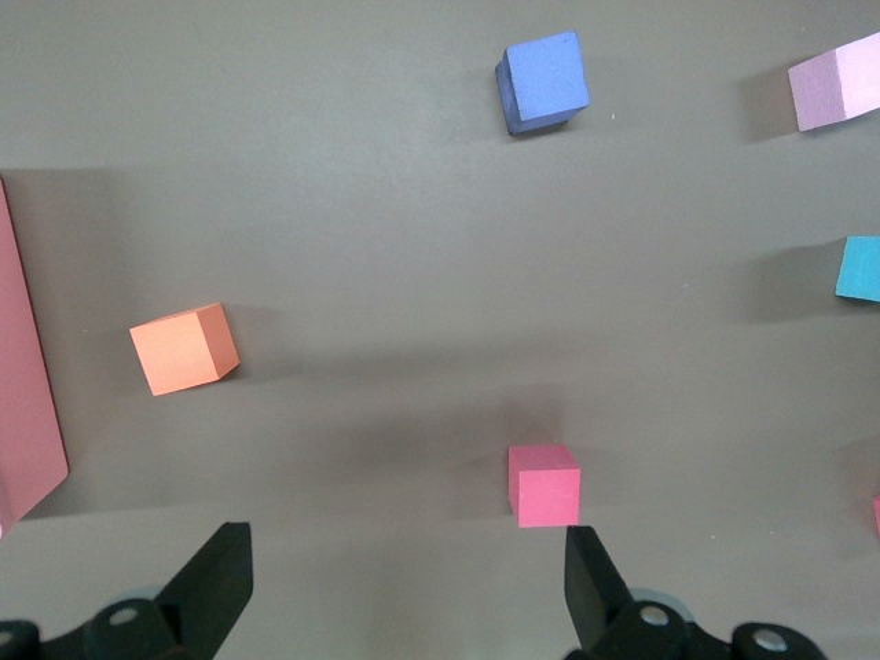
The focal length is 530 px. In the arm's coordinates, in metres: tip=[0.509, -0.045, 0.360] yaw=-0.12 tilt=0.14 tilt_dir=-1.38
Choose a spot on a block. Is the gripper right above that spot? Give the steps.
Block: pixel (542, 83)
Going straight down, the gripper lands at: (417, 317)
Gap right in the image: about 0.107 m
Gap up in the image: about 0.202 m
Image right, in the arm's axes = (cos(yaw), sin(yaw)) = (cos(-0.12), sin(-0.12)) = (0.993, -0.120)
Image up, in the arm's axes = (-sin(yaw), cos(yaw)) = (0.120, 0.993)
Move = gap right * image right + gap up * image up = 0.107 * (0.993, -0.120) + 0.202 * (0.120, 0.993) = (0.130, 0.188) m
New position = tip + move = (0.509, -0.045) + (0.130, 0.188) = (0.639, 0.143) m
Distance to move = sqrt(0.130^2 + 0.188^2) = 0.229 m
Lined up (within 0.02 m)? 0.229 >= 0.02, so no
